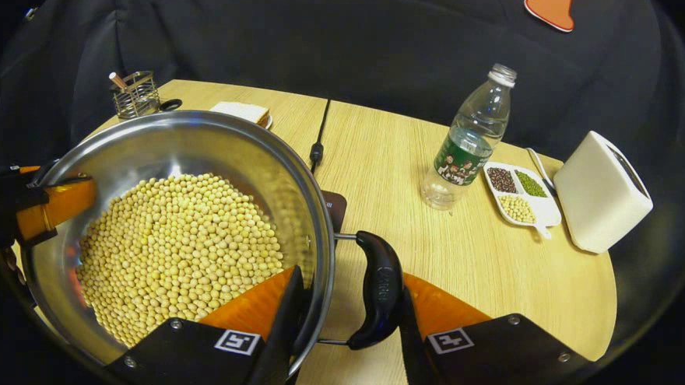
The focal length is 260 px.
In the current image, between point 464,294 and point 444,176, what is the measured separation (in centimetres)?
16.2

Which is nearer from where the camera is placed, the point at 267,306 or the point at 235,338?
the point at 235,338

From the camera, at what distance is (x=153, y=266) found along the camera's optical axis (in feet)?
0.537

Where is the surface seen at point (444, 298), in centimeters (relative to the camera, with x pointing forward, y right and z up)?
(10.3, 4.7, -5.6)

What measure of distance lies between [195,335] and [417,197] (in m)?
0.331

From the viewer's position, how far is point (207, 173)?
0.772ft

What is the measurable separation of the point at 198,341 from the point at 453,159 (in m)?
0.296

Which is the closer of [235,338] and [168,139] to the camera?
[235,338]

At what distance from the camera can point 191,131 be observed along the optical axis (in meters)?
0.210

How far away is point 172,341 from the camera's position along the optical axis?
2.26 inches

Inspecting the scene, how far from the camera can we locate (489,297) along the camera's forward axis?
0.248 metres

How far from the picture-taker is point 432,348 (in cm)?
6.5

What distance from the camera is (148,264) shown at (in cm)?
16.4

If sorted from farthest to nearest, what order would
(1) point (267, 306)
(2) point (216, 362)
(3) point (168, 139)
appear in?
(3) point (168, 139), (1) point (267, 306), (2) point (216, 362)

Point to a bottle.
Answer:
(472, 141)

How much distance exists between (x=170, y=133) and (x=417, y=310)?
10.20 inches

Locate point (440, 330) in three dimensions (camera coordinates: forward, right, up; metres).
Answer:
(0.079, 0.037, -0.059)

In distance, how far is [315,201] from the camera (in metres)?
0.150
